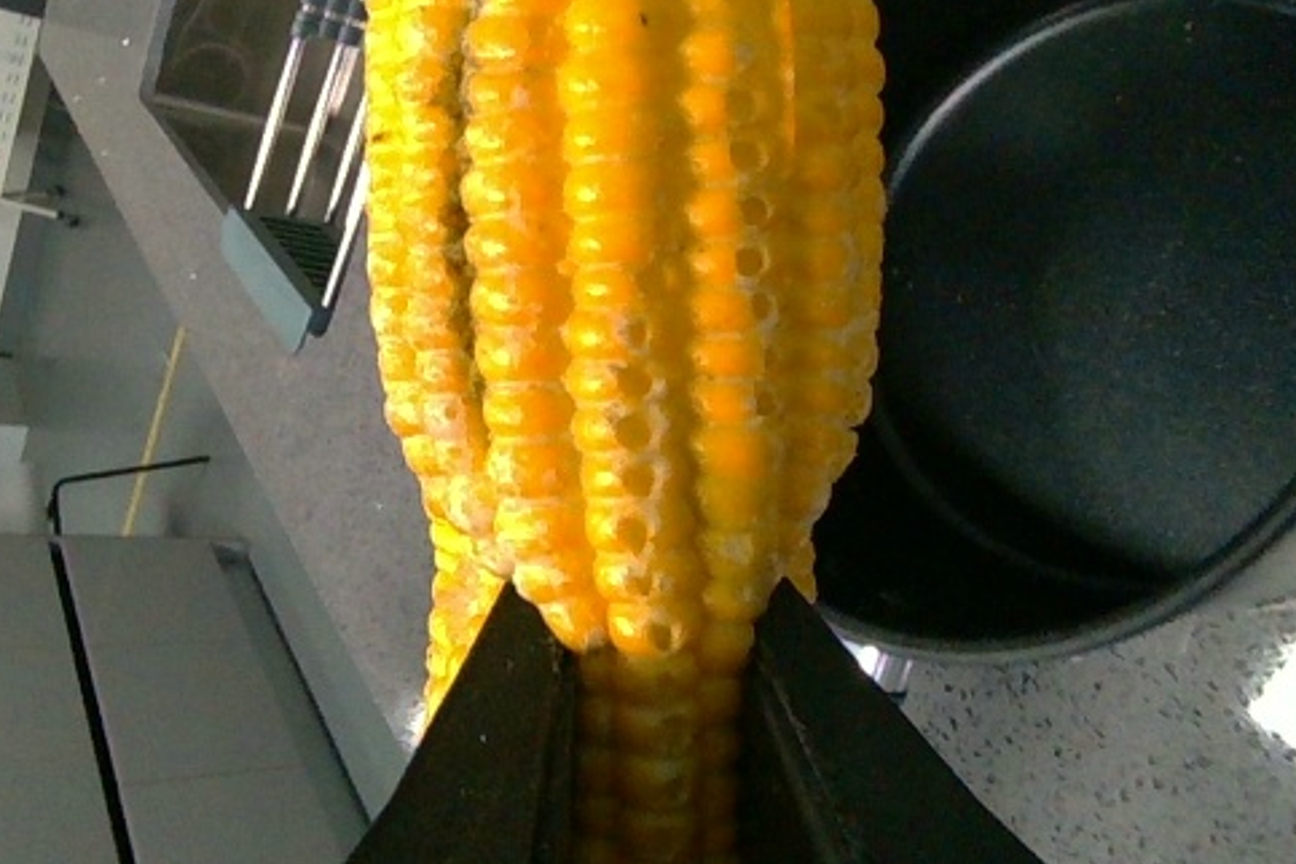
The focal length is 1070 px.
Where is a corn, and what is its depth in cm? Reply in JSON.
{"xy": [623, 76], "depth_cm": 7.9}
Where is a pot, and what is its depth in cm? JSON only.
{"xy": [1120, 433], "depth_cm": 24.7}
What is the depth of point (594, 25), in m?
0.08
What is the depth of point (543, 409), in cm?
8.2
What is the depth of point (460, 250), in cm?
8.8
